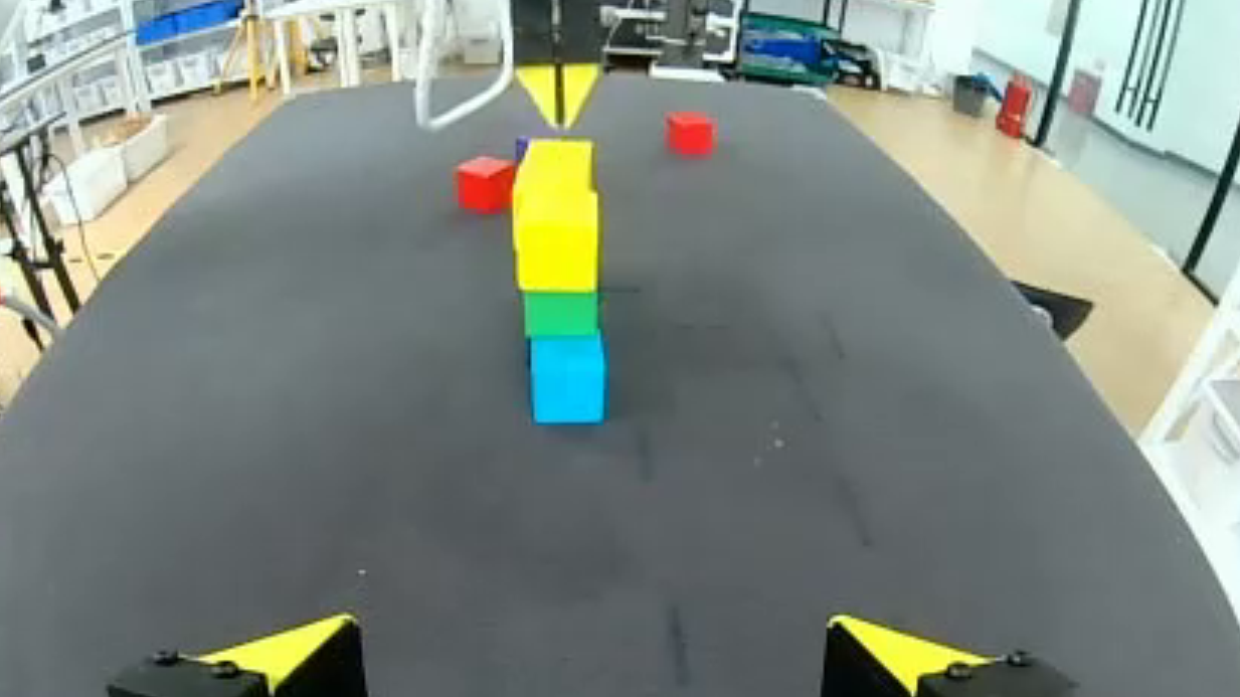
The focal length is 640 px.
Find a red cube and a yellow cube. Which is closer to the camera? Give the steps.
Red cube: at (487, 182), depth ≈ 41.0 cm
Yellow cube: at (553, 221), depth ≈ 22.9 cm
Compare the depths: 22.9 < 41.0
Closer: yellow cube
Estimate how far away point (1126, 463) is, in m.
0.270
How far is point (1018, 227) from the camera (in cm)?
234.0
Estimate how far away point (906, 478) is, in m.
0.261
